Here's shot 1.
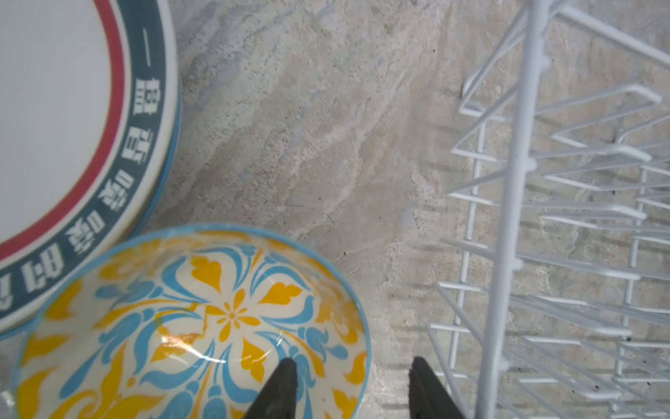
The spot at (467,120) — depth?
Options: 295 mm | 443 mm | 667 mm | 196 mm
196 mm
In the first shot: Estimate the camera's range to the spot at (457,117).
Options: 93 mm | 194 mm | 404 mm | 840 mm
194 mm
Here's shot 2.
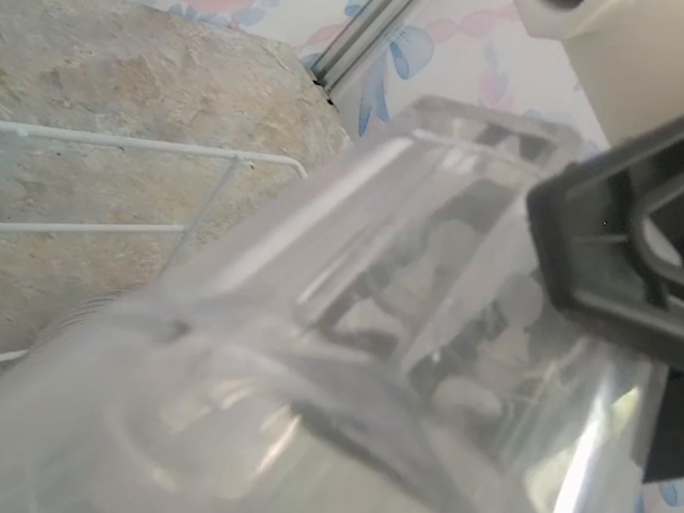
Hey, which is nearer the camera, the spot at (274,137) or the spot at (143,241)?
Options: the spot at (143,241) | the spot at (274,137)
the spot at (143,241)
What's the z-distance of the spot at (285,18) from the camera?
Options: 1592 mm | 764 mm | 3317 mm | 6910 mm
764 mm
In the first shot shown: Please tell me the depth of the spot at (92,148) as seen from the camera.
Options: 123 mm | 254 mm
123 mm
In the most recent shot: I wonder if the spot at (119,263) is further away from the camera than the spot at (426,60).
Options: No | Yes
No
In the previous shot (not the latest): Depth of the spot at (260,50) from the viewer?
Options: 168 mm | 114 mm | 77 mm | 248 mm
168 mm
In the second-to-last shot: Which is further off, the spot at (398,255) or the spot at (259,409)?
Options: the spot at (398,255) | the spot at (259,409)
the spot at (398,255)
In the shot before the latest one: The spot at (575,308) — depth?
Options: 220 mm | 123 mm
220 mm
